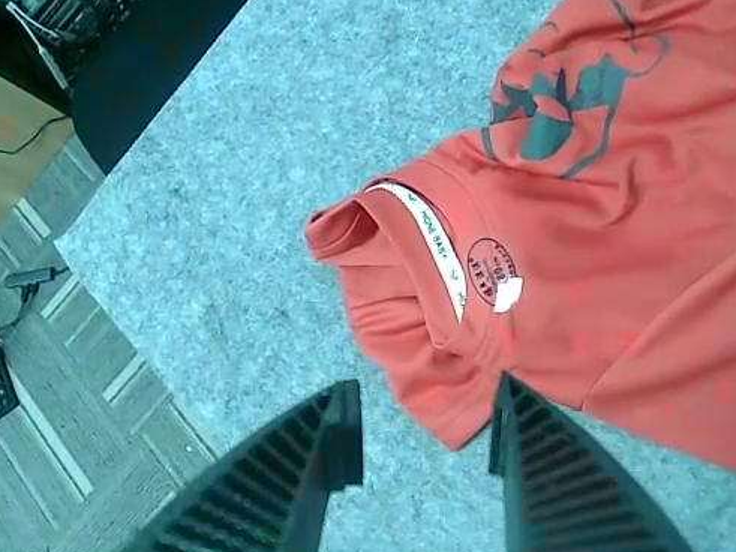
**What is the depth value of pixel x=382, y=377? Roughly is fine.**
339 mm.

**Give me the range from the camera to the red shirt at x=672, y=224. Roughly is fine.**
291 mm.

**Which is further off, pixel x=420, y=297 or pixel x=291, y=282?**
Pixel x=291, y=282.

